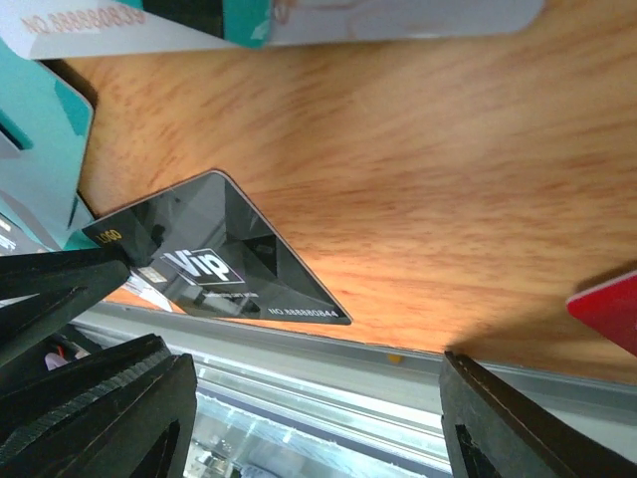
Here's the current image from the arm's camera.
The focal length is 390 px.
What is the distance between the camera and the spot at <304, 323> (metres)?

0.117 m from the camera.

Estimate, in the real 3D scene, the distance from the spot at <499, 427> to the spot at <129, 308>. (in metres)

I get 0.255 m.

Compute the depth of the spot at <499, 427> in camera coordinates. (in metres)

Depth: 0.068 m.

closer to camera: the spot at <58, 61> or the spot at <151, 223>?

The spot at <58, 61> is closest.

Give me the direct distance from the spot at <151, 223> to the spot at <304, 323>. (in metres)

About 0.052 m, straight-line.

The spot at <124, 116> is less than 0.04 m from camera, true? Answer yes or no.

no

